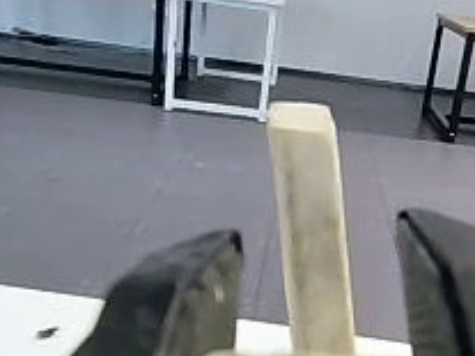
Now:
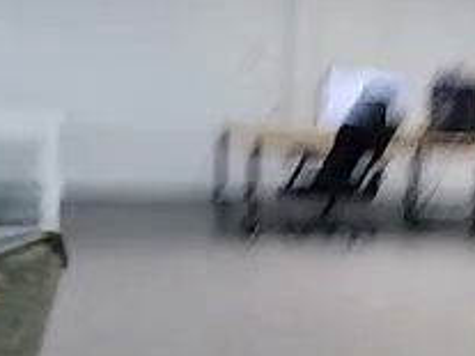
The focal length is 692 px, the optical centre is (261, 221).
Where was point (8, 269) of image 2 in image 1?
on the gripper
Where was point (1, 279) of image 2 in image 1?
on the gripper
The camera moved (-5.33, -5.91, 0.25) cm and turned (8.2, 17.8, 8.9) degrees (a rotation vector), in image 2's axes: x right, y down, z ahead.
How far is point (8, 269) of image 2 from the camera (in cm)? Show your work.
Same point in image 1: it moves with the camera, so can't triangulate
Depth ≈ 8.2 cm
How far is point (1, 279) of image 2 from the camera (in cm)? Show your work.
Same point in image 1: it moves with the camera, so can't triangulate
Depth ≈ 8.0 cm
